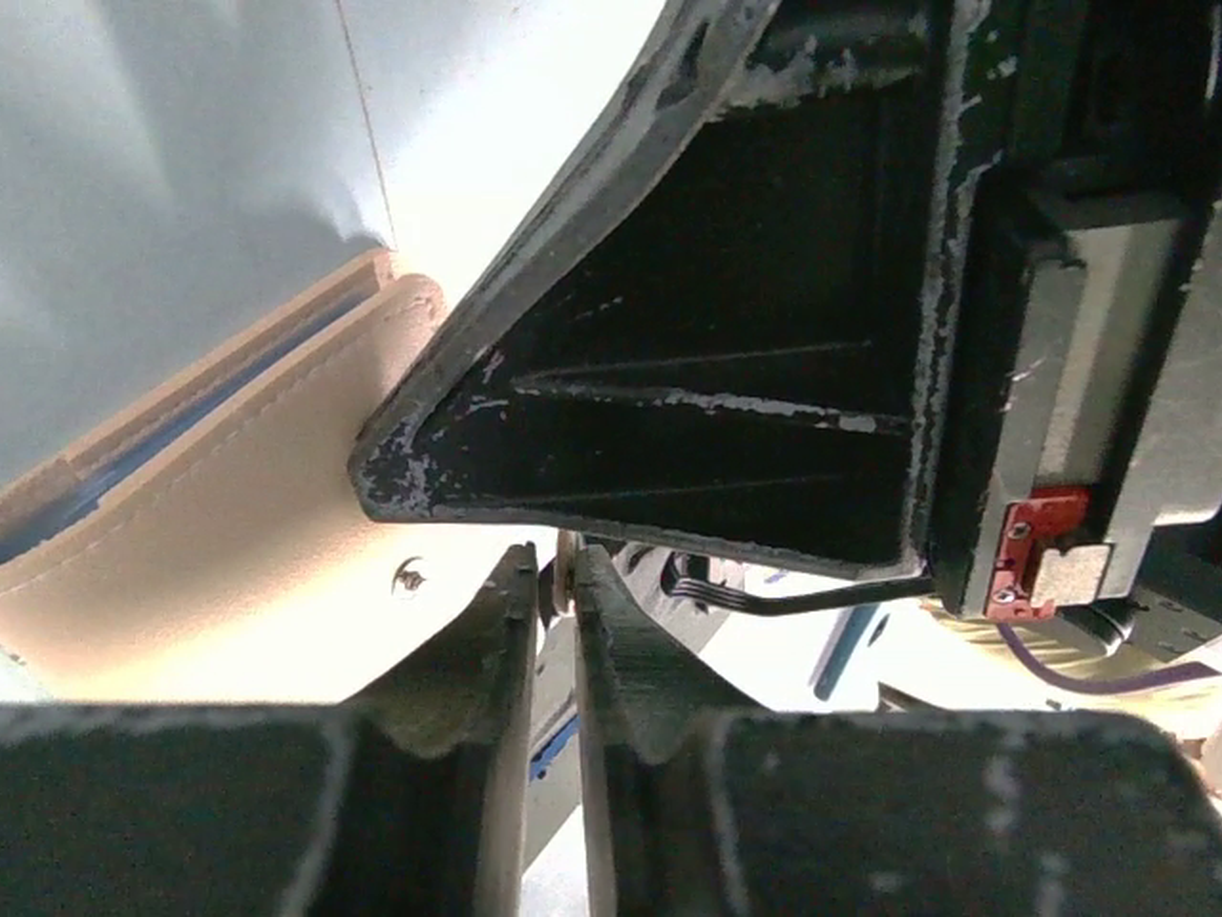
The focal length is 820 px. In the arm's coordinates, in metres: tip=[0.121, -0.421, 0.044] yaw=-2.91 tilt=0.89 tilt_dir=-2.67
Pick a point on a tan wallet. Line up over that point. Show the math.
Tan wallet: at (210, 593)
Spot straight below the gripper: (432, 490)
Error right in the image ≈ -0.050 m
Error up in the image ≈ 0.019 m, after correcting for the viewing angle (in raw pixels, the point is below the landing spot)
Image right, in the arm's axes = (cos(yaw), sin(yaw)) = (cos(-2.91), sin(-2.91)) = (-0.973, -0.230)
Image up, in the arm's axes = (-sin(yaw), cos(yaw)) = (0.230, -0.973)
Move = error right * image right + error up * image up = -0.050 * (-0.973, -0.230) + 0.019 * (0.230, -0.973) = (0.053, -0.007) m
New position = tip + move = (0.121, -0.421) + (0.053, -0.007) = (0.174, -0.428) m
Distance to move = sqrt(0.053^2 + (-0.007)^2) = 0.053 m
Lined up already (within 0.02 m)? 0.053 >= 0.02, so no
